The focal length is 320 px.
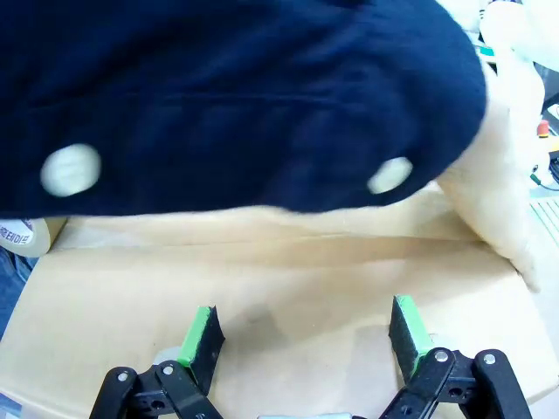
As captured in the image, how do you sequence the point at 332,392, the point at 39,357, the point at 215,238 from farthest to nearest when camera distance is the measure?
1. the point at 215,238
2. the point at 39,357
3. the point at 332,392

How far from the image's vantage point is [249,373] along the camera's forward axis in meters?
0.21

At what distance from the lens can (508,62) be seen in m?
0.45

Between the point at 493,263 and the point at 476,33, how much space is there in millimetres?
2202

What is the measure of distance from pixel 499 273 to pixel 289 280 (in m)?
0.21

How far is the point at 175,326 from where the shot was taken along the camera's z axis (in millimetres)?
186

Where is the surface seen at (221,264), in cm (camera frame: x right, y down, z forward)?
(-5.8, 5.1, 31.2)

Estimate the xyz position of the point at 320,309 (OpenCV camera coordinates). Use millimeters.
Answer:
(34, 79, 254)

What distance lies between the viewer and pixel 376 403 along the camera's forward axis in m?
0.14

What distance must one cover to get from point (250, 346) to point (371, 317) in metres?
0.10

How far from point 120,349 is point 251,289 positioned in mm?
132

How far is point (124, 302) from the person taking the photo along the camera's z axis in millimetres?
263

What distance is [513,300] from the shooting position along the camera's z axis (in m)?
0.24

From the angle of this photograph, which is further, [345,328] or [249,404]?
[345,328]

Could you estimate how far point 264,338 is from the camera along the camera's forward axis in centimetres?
23.2

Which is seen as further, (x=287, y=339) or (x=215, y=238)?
(x=215, y=238)

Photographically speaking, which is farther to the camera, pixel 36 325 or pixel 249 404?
pixel 36 325

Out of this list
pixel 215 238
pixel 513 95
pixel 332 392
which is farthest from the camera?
pixel 513 95

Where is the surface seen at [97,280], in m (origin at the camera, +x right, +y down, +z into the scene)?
(-0.187, 0.068, 0.284)

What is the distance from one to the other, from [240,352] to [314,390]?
2.80 inches

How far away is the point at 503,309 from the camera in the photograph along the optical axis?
0.773ft

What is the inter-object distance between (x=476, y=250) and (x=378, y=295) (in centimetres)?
14.8

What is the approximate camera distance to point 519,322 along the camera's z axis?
221mm
